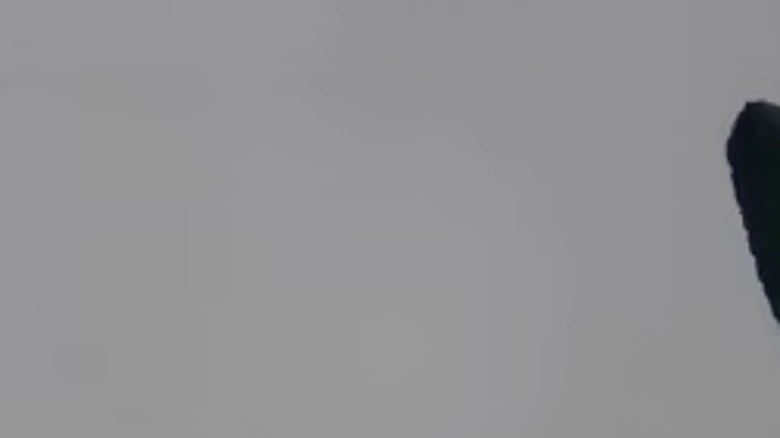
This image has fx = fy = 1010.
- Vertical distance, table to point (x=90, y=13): 0 mm
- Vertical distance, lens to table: 217 mm
